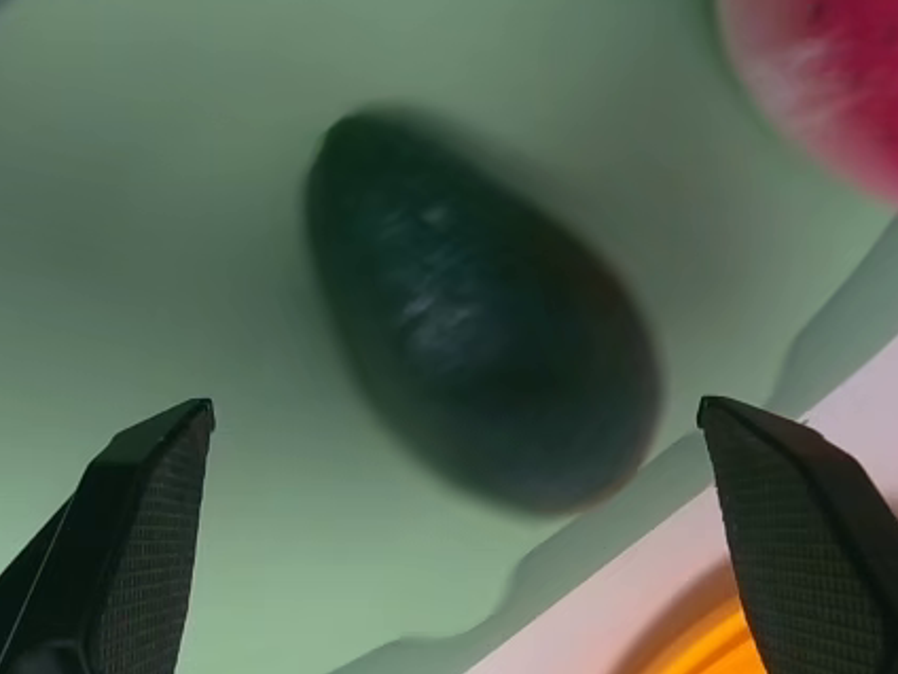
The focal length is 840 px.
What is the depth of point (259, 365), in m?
0.182
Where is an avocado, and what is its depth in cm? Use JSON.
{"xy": [483, 338], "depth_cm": 17.4}
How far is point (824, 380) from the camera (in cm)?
23.3
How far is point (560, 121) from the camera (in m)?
0.184
